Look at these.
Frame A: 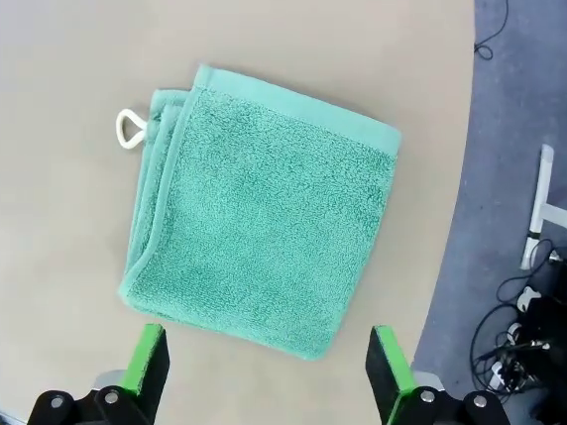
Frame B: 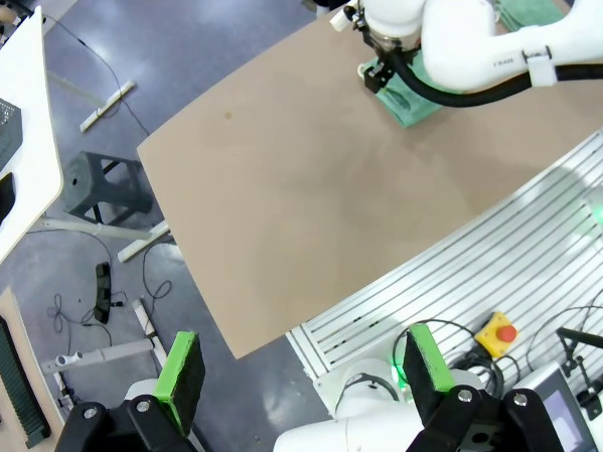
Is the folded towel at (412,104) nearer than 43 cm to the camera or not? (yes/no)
No
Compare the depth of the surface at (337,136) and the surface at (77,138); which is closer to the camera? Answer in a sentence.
The surface at (337,136) is closer to the camera.
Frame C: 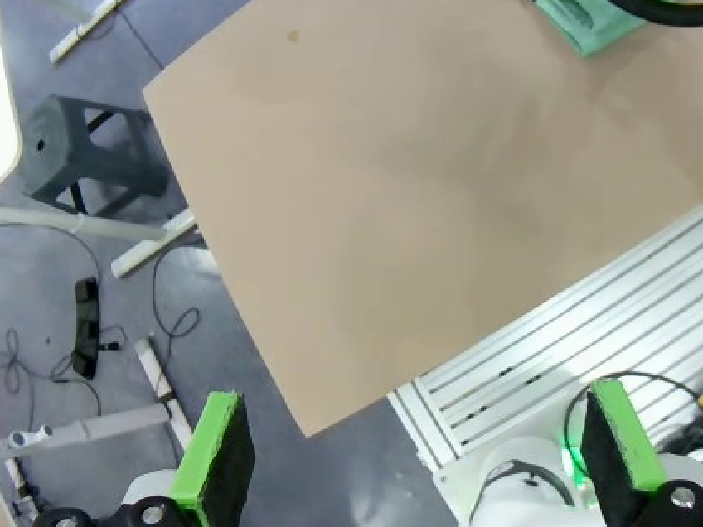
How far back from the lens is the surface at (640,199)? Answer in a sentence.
It's 65.3 cm away.
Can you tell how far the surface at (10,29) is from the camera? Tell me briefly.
Somewhere near 236.7 cm.
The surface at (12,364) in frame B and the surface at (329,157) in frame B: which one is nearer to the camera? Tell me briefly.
Going with the surface at (329,157) in frame B.
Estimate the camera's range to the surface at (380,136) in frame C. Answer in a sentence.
I'd estimate 77.0 cm.
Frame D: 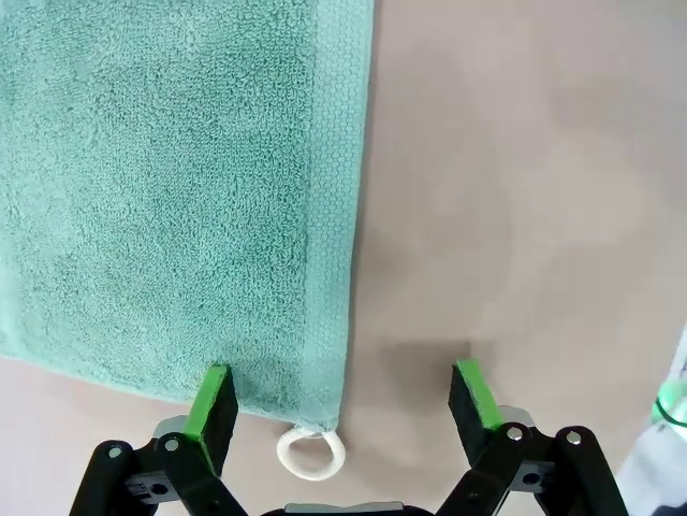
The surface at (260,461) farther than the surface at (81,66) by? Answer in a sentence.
The surface at (260,461) is 5.3 cm farther back.
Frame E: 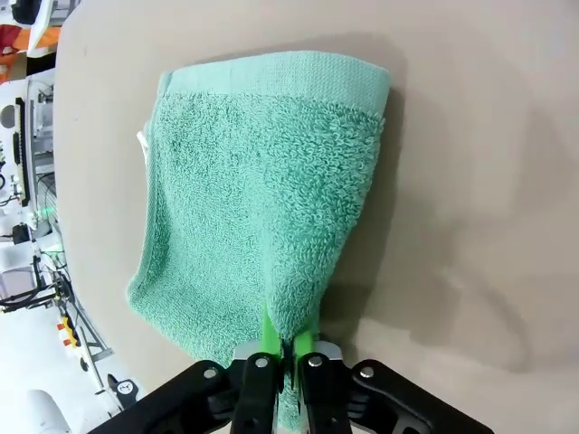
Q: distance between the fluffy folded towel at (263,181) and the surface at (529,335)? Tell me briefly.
Roughly 12.6 cm in a straight line.
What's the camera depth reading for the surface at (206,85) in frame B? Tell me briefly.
Approximately 191.1 cm.
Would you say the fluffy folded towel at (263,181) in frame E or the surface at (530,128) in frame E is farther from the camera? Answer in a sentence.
That would be the fluffy folded towel at (263,181) in frame E.
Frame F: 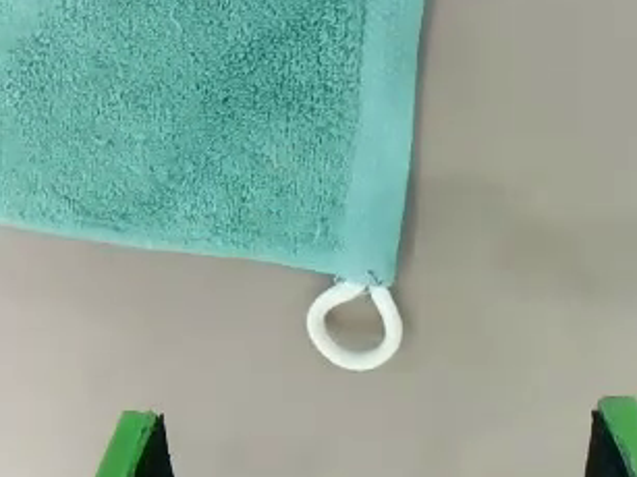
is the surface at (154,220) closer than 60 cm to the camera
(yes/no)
Yes
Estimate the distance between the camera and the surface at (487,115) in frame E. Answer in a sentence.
It's 9.6 cm away.
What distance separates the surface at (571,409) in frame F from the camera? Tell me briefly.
Close to 23.3 cm.
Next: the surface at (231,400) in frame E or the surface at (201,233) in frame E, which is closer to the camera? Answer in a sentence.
That's the surface at (231,400) in frame E.
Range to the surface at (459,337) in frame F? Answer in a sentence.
The depth is 23.1 cm.
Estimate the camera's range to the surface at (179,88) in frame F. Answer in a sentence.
The surface at (179,88) in frame F sits about 21.8 cm away.
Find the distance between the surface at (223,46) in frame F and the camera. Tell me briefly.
21.0 cm.
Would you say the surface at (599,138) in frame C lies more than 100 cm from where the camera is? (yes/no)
No
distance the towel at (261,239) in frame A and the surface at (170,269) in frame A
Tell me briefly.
Around 6.7 cm.
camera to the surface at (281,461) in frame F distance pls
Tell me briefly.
Estimated at 26.6 cm.
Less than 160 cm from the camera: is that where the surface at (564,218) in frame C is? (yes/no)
Yes
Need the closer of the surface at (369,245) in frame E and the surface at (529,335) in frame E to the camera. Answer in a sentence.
The surface at (529,335) in frame E sits closer.
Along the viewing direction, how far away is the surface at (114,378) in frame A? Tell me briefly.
Maybe 9.8 cm.
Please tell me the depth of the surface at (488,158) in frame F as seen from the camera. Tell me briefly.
Looks like 20.8 cm.
